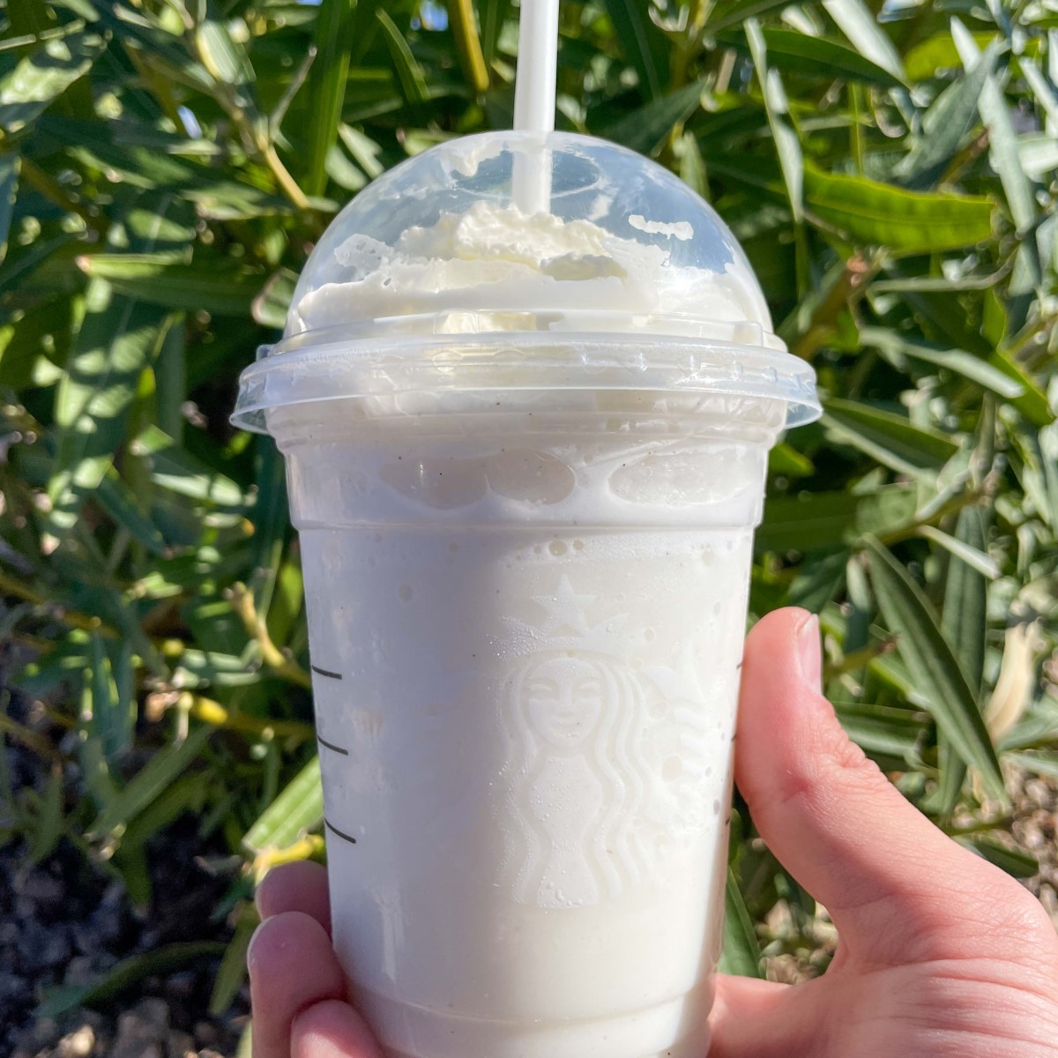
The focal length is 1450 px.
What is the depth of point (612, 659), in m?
0.245
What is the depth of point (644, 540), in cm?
24.5
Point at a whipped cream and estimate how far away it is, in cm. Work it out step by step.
Position in the image: (524, 273)
Opposite edges: (308, 290), (756, 290)
Size in the image = 756 - 308 = 448 px
True size ≈ 7.7 cm
Depth = focal length * true size / size in the image = 1450 * 7.7 / 448 = 24.9 cm
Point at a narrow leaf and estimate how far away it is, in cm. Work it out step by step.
Position in the image: (963, 636)
Opposite edges: (948, 814), (973, 507)
Size in the image = sqrt((973 - 948)^2 + (814 - 507)^2) = 308 px
True size ≈ 8.1 cm
Depth = focal length * true size / size in the image = 1450 * 8.1 / 308 = 38.1 cm
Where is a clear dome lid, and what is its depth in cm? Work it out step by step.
Position in the image: (525, 285)
Opposite edges: (296, 289), (753, 280)
Size in the image = sqrt((753 - 296)^2 + (289 - 280)^2) = 457 px
True size ≈ 7.9 cm
Depth = focal length * true size / size in the image = 1450 * 7.9 / 457 = 25.1 cm
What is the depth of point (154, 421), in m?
0.350
